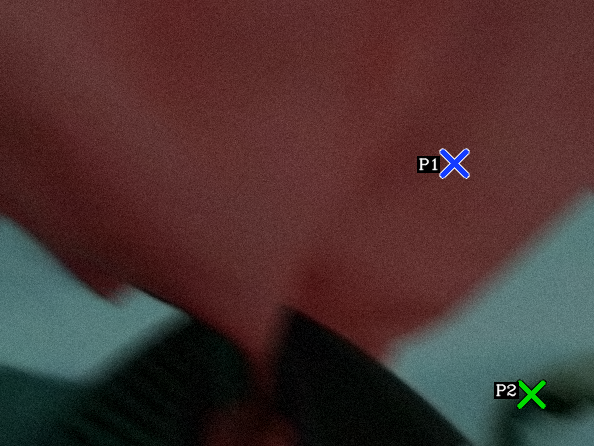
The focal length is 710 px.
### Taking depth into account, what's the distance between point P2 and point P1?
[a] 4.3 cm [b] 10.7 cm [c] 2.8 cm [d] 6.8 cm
[b]

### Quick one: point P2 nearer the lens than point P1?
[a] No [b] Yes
[a]

